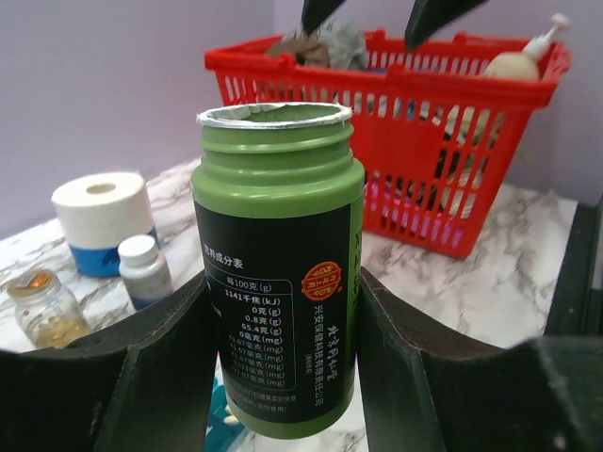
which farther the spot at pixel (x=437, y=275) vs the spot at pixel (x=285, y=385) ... the spot at pixel (x=437, y=275)
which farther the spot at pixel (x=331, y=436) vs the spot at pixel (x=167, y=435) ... the spot at pixel (x=331, y=436)
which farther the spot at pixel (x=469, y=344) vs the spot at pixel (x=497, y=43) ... the spot at pixel (x=497, y=43)
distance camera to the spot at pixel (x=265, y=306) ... 10.0 centimetres
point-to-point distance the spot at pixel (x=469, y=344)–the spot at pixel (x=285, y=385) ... 5.9 centimetres
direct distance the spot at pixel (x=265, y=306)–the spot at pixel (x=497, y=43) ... 66.3 centimetres
